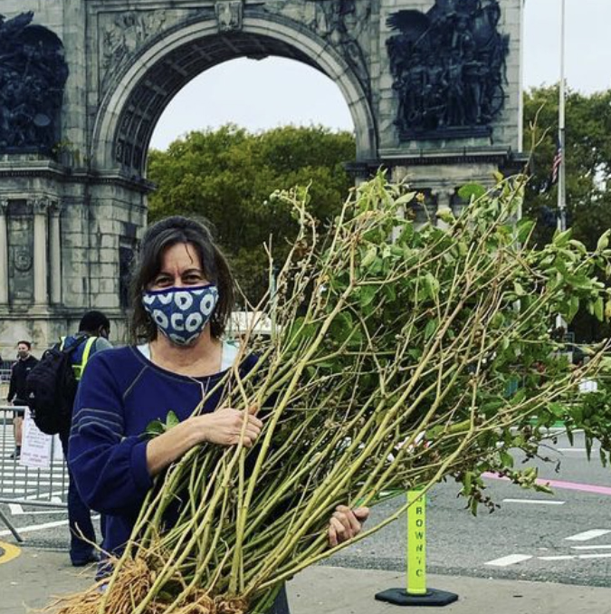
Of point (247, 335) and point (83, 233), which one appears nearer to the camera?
point (247, 335)

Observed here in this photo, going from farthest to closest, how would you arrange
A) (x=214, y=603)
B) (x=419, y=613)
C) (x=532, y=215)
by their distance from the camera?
(x=419, y=613)
(x=532, y=215)
(x=214, y=603)

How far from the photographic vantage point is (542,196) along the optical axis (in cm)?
6907

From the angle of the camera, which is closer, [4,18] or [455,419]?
[455,419]

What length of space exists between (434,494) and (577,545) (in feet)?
14.2

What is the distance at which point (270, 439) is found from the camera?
145 inches

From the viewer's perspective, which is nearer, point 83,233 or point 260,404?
point 260,404

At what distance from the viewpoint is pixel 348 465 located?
3.81m

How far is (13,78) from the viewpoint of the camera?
46.3m

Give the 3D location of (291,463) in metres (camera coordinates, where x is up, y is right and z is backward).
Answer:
(-0.42, -0.04, -3.84)

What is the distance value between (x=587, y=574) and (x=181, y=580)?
25.9ft

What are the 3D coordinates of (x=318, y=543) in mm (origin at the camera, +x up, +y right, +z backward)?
(-601, 33, -3615)

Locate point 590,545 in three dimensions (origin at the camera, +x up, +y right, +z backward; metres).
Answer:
(-2.05, 2.44, -12.40)

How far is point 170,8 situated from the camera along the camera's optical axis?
4690 cm

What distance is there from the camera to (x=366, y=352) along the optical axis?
13.5ft

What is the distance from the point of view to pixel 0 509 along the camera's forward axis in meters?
12.9

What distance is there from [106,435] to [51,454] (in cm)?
981

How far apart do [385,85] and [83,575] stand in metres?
36.0

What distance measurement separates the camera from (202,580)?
3398 millimetres

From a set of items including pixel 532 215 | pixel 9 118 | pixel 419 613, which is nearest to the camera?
pixel 532 215

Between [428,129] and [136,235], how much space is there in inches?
466

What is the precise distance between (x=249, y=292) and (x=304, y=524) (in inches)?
60.8

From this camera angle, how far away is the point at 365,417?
4.01 m
